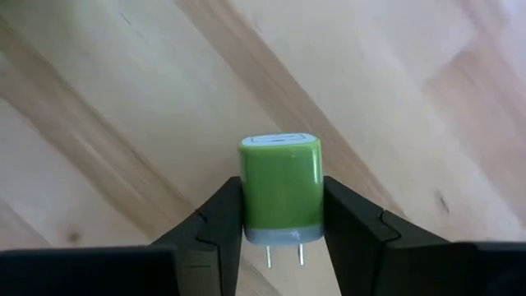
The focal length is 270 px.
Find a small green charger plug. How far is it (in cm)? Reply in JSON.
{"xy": [280, 191], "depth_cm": 8.7}
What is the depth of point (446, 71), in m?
0.129
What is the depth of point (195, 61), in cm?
11.8
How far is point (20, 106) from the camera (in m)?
0.113
